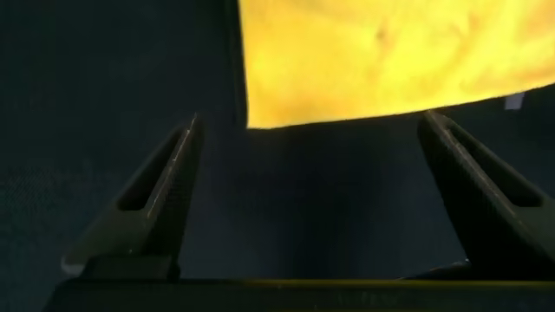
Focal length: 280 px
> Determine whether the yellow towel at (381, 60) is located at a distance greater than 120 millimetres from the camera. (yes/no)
yes
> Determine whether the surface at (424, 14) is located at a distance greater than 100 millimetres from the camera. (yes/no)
yes
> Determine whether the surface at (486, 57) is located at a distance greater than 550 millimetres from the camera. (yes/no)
no
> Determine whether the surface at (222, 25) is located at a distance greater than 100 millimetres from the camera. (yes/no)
yes
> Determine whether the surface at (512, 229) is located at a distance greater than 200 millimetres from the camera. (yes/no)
no
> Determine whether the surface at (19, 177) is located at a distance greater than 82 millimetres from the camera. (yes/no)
yes
